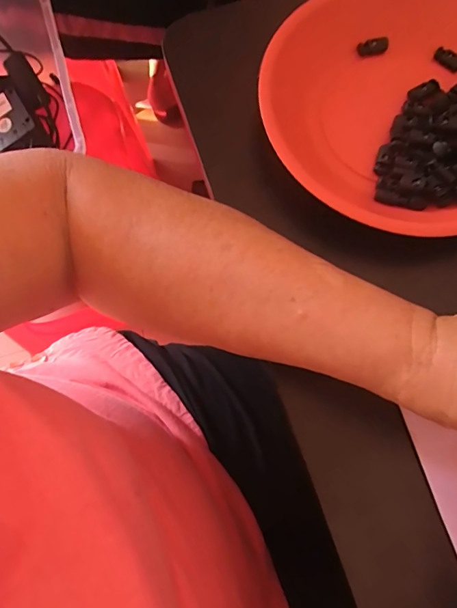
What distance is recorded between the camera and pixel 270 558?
0.365m

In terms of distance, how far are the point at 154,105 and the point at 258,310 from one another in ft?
3.613

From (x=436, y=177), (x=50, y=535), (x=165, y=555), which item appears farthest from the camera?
(x=436, y=177)

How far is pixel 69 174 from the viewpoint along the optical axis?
23.3 cm

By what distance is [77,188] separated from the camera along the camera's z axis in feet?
0.760

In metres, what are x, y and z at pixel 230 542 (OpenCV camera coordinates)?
(0.002, 0.171, 0.307)

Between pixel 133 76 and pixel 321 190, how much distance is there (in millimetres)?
1173

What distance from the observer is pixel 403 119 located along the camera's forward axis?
0.293 m

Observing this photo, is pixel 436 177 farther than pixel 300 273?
Yes

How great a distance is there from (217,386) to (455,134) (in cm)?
26.4

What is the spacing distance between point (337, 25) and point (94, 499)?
33.5 centimetres

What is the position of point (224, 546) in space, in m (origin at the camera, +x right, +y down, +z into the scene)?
(-0.003, 0.166, 0.294)

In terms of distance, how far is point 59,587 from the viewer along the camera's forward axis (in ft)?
0.507

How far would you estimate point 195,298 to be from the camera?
0.717 feet

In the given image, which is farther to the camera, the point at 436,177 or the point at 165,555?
the point at 436,177

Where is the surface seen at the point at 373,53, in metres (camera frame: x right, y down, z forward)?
(0.106, -0.183, 0.314)

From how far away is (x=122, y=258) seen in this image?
226 millimetres

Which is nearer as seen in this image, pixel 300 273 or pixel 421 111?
pixel 300 273

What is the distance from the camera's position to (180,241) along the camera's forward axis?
0.222 metres

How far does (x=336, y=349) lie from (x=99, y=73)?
3.577 feet

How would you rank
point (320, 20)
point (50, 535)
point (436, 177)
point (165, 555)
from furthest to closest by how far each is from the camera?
point (320, 20), point (436, 177), point (165, 555), point (50, 535)

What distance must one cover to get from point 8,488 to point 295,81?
29.0cm

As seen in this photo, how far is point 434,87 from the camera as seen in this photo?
297 millimetres
